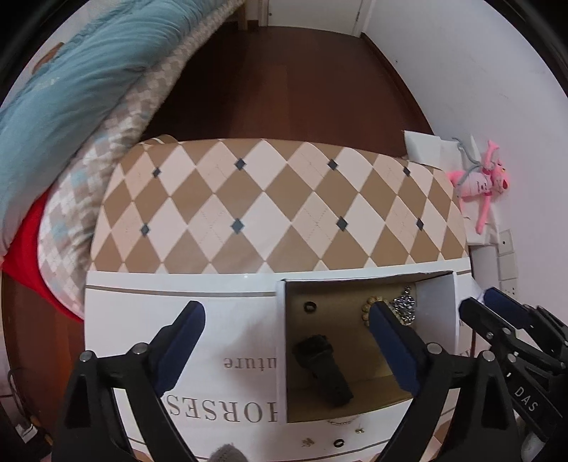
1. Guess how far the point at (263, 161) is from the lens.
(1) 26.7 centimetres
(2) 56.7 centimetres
(1)
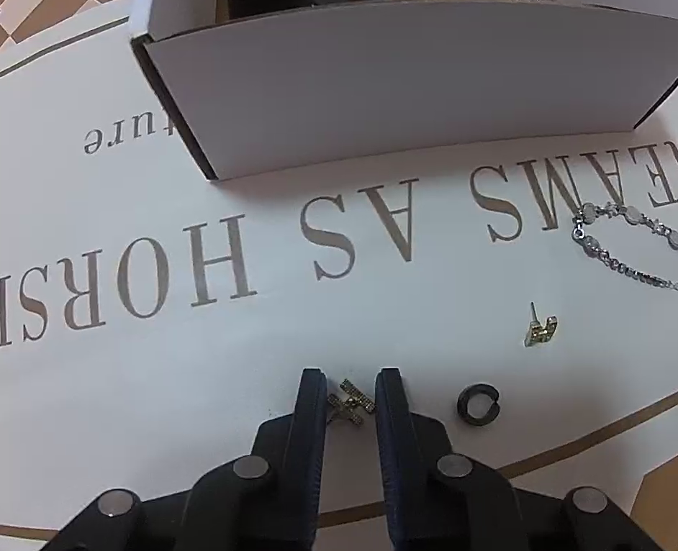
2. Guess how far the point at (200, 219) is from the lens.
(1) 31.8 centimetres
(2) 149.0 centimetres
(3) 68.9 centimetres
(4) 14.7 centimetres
(4)
